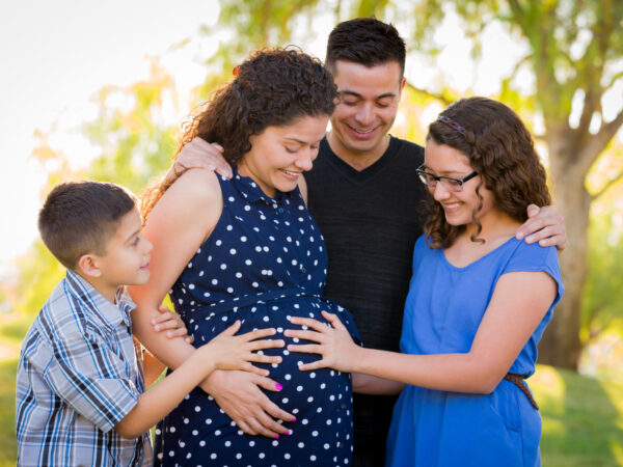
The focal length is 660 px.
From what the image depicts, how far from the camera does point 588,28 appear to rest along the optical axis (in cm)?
826

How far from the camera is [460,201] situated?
239cm

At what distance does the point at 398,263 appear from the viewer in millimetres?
2758

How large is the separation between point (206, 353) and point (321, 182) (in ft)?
3.51

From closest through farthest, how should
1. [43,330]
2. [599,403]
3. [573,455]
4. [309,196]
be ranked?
[43,330] < [309,196] < [573,455] < [599,403]

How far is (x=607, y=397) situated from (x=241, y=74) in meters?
6.83

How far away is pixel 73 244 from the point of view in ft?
6.32

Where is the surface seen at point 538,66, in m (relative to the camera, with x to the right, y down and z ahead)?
(2.75, -2.02, 8.07)

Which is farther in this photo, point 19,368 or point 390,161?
point 390,161

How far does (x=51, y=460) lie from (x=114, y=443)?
0.61ft

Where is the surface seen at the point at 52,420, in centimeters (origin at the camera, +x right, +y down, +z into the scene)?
(-74, 53, 189)

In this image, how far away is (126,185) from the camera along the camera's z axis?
7.82m

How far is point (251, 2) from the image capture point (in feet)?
27.3

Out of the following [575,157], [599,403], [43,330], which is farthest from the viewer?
[575,157]

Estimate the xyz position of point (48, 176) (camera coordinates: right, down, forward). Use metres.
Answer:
(-3.02, -0.65, 7.64)

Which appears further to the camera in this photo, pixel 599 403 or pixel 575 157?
pixel 575 157

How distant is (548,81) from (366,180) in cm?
610

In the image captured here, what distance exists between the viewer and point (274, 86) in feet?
6.99

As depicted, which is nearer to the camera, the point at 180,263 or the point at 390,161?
the point at 180,263

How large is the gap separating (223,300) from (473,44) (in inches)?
290

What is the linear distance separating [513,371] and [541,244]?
1.50ft

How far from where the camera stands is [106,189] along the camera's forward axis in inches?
77.7

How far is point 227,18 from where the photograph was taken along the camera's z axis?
8.27 m
